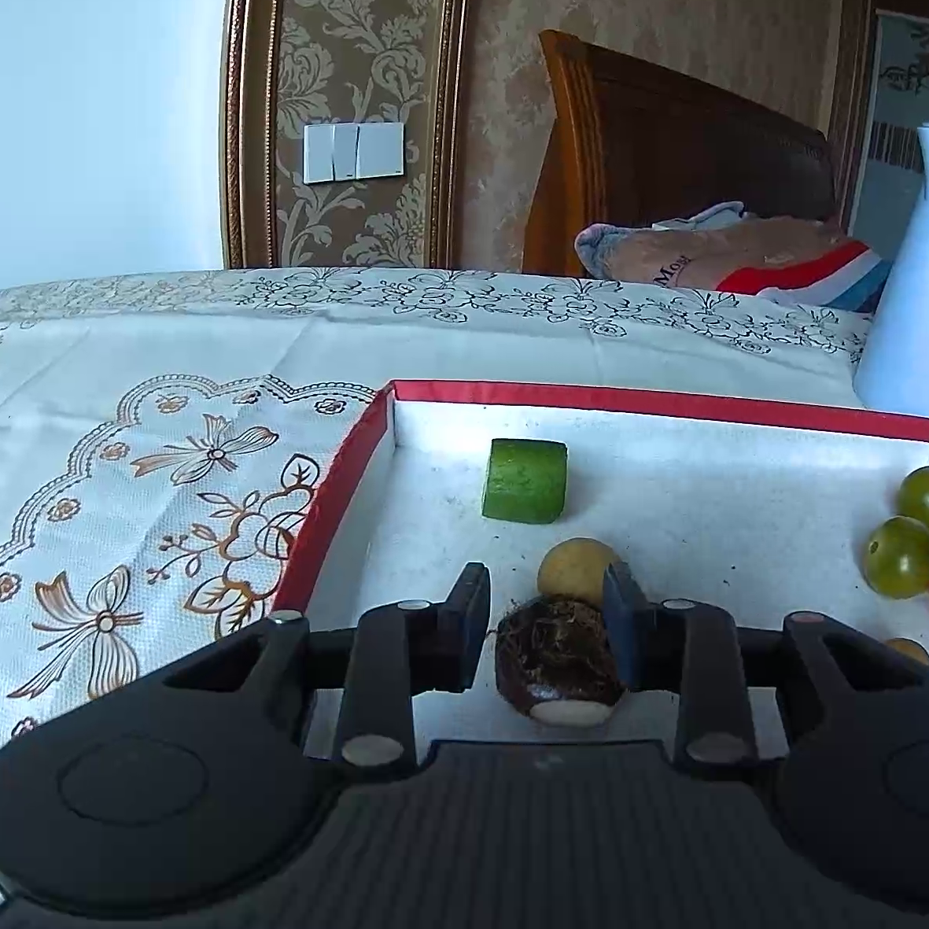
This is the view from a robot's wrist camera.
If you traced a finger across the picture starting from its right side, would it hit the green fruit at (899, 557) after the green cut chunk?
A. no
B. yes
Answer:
A
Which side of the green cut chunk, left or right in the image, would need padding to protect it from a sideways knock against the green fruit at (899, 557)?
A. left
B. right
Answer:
B
